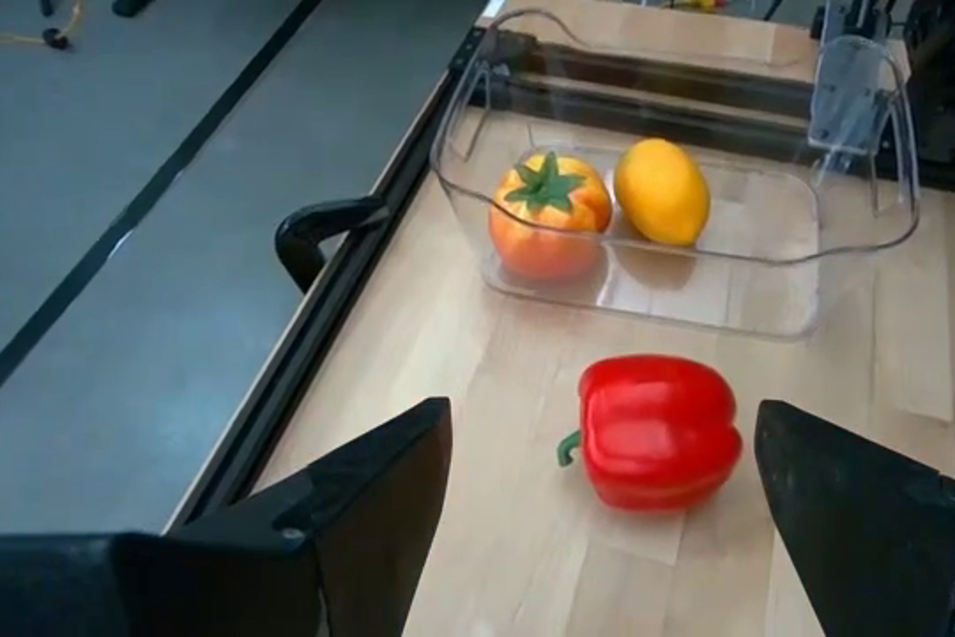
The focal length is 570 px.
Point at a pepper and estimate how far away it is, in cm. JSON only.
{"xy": [658, 432], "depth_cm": 26.4}
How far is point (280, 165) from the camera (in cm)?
168.5
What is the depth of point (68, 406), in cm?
132.3
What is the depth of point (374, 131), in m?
1.748
